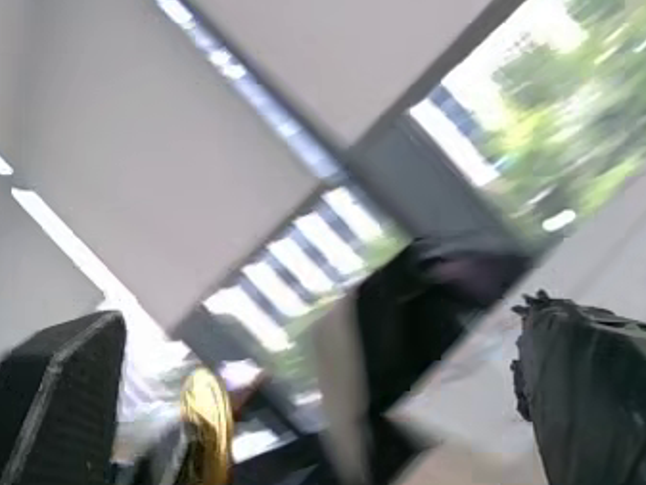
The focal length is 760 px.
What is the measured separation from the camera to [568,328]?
9.2 centimetres

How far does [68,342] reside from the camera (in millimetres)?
80

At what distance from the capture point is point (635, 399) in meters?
0.076

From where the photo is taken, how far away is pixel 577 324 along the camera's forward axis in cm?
9.0

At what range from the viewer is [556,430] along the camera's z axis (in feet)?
0.297

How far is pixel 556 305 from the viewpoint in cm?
10.1

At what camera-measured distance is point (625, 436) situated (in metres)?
0.076
